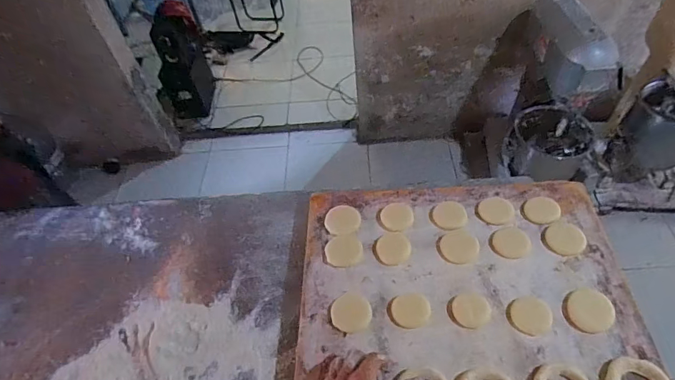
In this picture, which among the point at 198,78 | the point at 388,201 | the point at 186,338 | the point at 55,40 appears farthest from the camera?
the point at 198,78

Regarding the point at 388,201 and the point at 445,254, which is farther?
the point at 388,201

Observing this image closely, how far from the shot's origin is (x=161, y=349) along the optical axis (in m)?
0.555

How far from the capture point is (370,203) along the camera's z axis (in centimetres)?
65.3

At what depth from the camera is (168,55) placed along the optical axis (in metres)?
2.160

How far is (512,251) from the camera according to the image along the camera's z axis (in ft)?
1.833

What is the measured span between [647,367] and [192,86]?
2249 mm

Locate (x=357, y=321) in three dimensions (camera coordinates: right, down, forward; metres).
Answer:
(0.027, 0.169, 0.524)

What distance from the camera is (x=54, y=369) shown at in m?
0.567

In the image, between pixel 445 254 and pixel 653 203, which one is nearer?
pixel 445 254

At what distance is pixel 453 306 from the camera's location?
519 mm

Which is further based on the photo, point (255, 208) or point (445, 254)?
point (255, 208)

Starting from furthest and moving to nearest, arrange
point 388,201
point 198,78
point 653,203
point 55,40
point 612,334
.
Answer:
point 198,78
point 55,40
point 653,203
point 388,201
point 612,334

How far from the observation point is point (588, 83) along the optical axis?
128.6cm

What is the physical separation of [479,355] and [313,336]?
0.668ft

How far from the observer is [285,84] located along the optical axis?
7.827 feet

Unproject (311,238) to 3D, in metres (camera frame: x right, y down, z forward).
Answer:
(-0.038, 0.074, 0.614)

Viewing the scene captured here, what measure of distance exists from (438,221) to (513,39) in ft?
4.466

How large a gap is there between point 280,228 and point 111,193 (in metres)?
1.758

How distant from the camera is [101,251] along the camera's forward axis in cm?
68.2

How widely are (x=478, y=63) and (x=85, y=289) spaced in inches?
65.53

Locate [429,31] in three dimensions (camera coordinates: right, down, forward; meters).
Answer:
(0.386, -0.656, 1.716)

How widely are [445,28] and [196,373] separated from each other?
5.261 feet
